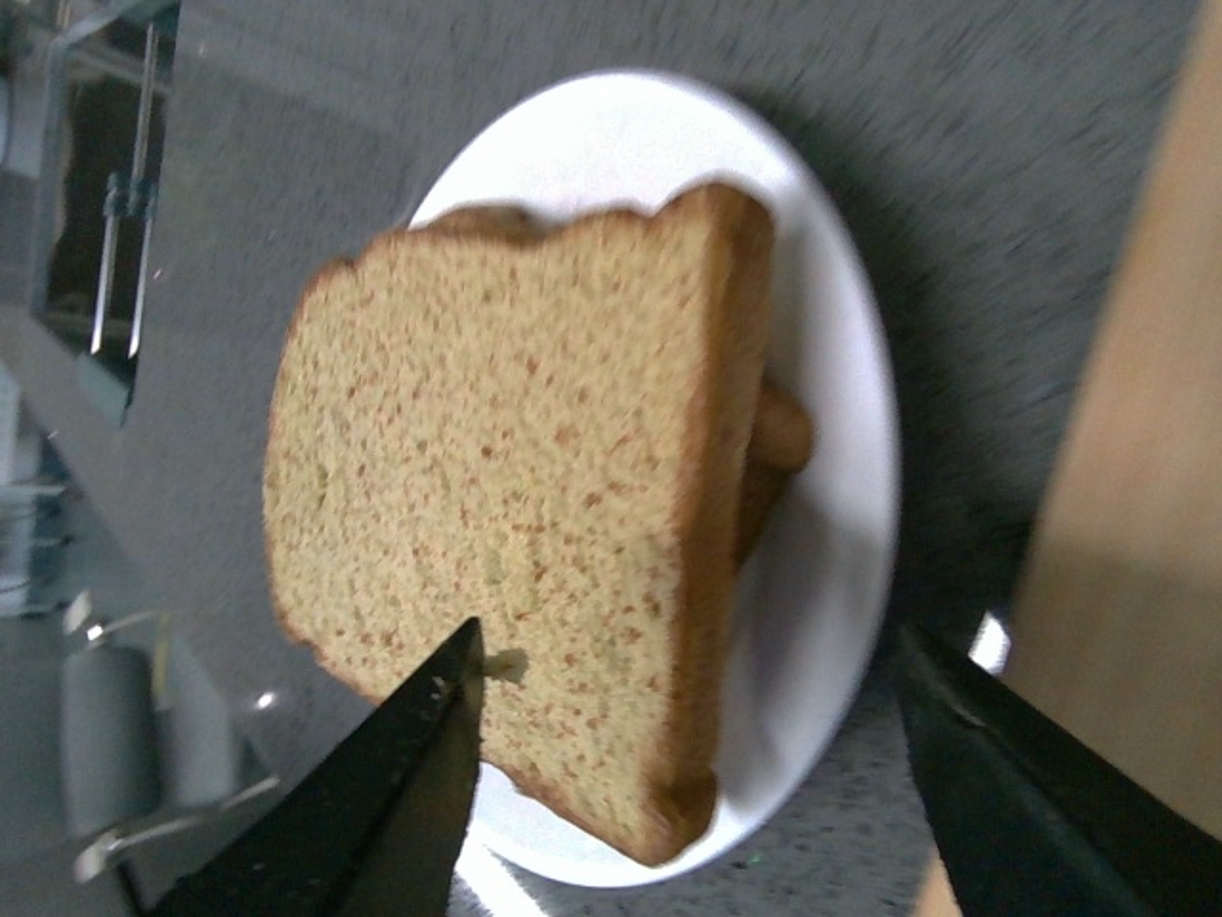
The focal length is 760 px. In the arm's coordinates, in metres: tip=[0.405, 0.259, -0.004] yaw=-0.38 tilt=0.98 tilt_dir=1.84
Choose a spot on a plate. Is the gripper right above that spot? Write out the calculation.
Plate: pixel (621, 138)
Going straight down, the gripper lands at: (856, 635)
Error right in the image ≈ -0.052 m
Error up in the image ≈ 0.122 m
Image right, in the arm's axes = (cos(yaw), sin(yaw)) = (cos(-0.38), sin(-0.38)) = (0.929, -0.371)
Image up, in the arm's axes = (-sin(yaw), cos(yaw)) = (0.371, 0.929)
Move = error right × image right + error up × image up = -0.052 × (0.929, -0.371) + 0.122 × (0.371, 0.929) = (-0.003, 0.133) m
Target = tip + move = (0.405, 0.259) + (-0.003, 0.133) = (0.402, 0.392) m
Distance to move = √((-0.003)² + 0.133²) = 0.133 m
Lined up (within 0.02 m)? 0.133 ≥ 0.02, so no
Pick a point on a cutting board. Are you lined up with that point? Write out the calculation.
Cutting board: pixel (1117, 602)
Going straight down, the gripper lands at: (856, 635)
Error right in the image ≈ 0.042 m
Error up in the image ≈ 0.006 m
Image right, in the arm's axes = (cos(yaw), sin(yaw)) = (cos(-0.38), sin(-0.38)) = (0.929, -0.371)
Image up, in the arm's axes = (-sin(yaw), cos(yaw)) = (0.371, 0.929)
Move = error right × image right + error up × image up = 0.042 × (0.929, -0.371) + 0.006 × (0.371, 0.929) = (0.041, -0.010) m
Target = tip + move = (0.405, 0.259) + (0.041, -0.010) = (0.446, 0.249) m
Distance to move = √(0.041² + (-0.010)²) = 0.042 m
Lined up (within 0.02 m)? 0.042 ≥ 0.02, so no
